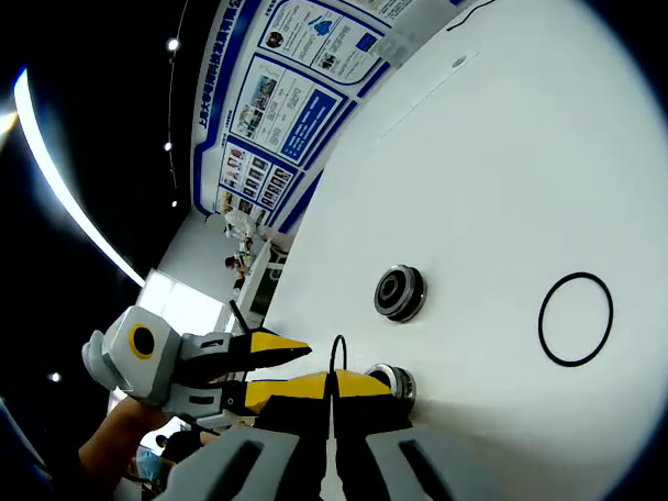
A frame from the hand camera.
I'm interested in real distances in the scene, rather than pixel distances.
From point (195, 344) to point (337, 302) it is 17.4 cm.
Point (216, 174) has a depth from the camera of 309.5 cm.
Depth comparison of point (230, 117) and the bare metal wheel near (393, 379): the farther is point (230, 117).
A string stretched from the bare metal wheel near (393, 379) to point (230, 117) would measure 296.2 cm.
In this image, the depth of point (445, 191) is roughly 19.4 cm.
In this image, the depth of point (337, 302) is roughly 28.5 cm.
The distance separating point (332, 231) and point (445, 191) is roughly 27.8 cm.
